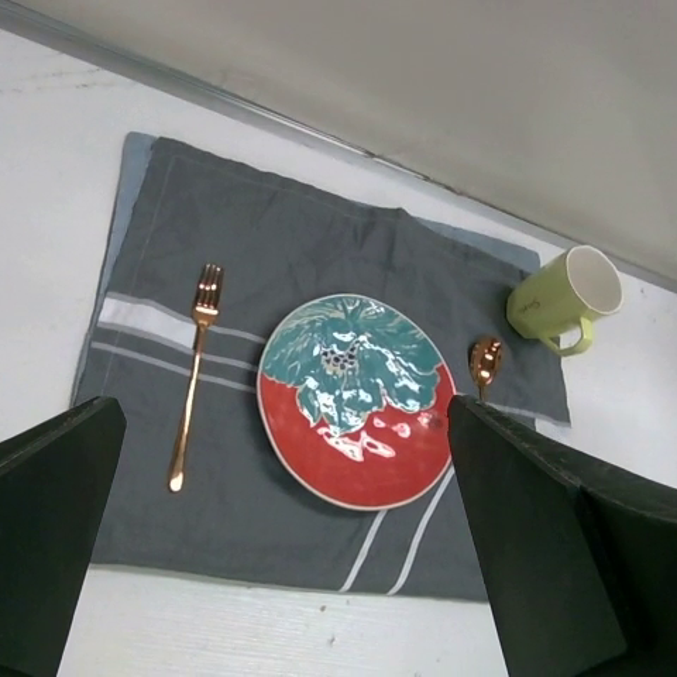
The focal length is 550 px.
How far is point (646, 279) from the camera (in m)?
0.813
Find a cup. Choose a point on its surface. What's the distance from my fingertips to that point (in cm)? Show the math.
Where the fingertips would meet: pixel (281, 406), depth ~ 14.9 cm
Cup: pixel (576, 289), depth ~ 61.4 cm
Forward = object depth - fingertip depth = 61.4 - 14.9 = 46.5 cm
Right of the fingertips ~ 31.2 cm
Down from the fingertips ~ -8.0 cm
Distance = sqrt(forward**2 + right**2 + down**2) = sqrt(46.5**2 + 31.2**2 + (-8.0)**2) = 56.6 cm
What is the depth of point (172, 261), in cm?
52.7
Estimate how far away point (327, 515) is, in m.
0.506
